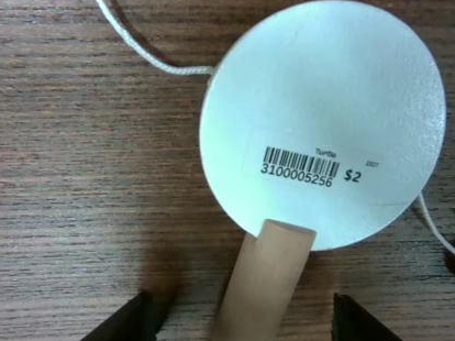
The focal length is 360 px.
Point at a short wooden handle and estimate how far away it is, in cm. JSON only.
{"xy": [273, 256], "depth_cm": 7.6}
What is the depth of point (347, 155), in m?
0.073
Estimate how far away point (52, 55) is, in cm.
7.1
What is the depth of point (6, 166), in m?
0.079
